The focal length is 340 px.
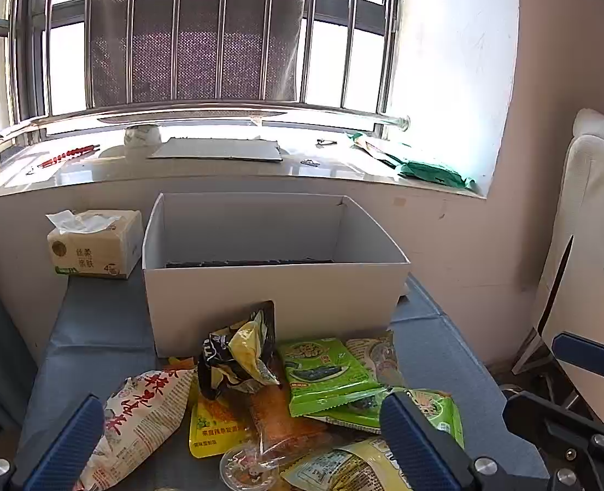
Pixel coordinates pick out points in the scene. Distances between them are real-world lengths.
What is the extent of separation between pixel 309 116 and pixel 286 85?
0.162 meters

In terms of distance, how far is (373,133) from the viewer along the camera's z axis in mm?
1214

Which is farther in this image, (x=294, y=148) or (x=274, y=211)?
(x=294, y=148)

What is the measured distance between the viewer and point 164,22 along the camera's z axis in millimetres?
735

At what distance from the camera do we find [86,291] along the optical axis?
1.349 feet

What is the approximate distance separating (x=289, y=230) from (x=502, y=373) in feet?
4.330

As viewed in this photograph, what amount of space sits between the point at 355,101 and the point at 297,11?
35.0 cm

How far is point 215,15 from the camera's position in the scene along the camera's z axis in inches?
30.21

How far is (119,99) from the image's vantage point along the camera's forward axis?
807 millimetres

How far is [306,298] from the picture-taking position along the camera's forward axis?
356 mm

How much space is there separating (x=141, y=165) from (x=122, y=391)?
1.534ft

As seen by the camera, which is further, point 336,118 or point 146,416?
point 336,118

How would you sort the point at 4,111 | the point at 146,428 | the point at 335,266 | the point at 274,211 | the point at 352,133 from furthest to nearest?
the point at 352,133 > the point at 4,111 > the point at 274,211 > the point at 335,266 > the point at 146,428

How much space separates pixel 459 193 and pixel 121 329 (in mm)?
740

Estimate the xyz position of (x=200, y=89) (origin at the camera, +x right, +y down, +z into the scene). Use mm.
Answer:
(-271, -461, 870)

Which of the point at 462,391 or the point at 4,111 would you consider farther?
the point at 4,111

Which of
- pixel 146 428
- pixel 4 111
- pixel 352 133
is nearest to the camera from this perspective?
pixel 146 428

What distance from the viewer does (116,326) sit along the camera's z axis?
0.366 meters

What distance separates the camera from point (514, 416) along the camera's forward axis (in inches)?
4.27

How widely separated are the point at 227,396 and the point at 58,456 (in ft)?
0.783

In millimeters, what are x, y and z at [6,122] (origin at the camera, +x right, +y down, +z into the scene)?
(-804, -406, 638)

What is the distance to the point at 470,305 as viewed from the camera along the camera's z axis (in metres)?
0.948

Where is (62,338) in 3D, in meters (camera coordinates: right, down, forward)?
(-0.294, 0.107, 0.326)
